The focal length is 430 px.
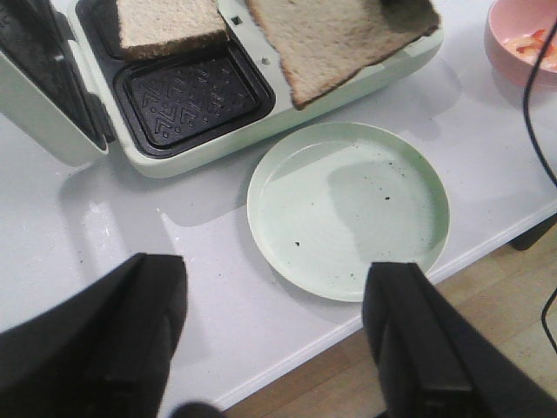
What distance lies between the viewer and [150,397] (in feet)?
0.281

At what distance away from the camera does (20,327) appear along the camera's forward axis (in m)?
0.077

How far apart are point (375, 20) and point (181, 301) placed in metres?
0.239

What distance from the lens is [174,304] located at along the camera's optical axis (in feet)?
0.338

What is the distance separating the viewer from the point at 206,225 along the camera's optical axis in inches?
16.22

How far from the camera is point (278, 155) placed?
1.432 ft

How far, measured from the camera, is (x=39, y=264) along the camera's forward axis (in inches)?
15.53

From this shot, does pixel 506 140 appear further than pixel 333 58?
Yes

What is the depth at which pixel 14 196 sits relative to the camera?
42.8cm

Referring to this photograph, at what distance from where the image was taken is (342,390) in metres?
1.026

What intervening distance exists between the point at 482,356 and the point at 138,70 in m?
0.423

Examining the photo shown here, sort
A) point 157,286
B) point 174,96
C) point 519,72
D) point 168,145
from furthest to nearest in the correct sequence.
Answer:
point 519,72 → point 174,96 → point 168,145 → point 157,286

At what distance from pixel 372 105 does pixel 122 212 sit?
0.950 feet

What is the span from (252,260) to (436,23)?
0.798 feet

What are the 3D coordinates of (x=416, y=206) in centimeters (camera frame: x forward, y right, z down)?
(41.8, 13.3, 1.5)

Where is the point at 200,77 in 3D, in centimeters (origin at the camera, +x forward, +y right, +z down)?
(42.8, -7.8, -11.4)

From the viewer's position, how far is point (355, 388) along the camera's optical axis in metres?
1.027

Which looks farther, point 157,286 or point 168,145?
point 168,145

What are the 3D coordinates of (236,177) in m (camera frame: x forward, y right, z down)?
(0.437, -0.044, -0.014)

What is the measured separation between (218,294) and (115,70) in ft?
0.794

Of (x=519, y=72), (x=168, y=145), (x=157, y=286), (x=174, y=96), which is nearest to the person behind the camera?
(x=157, y=286)

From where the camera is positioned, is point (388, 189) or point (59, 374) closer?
point (59, 374)

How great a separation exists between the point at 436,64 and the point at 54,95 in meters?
0.412
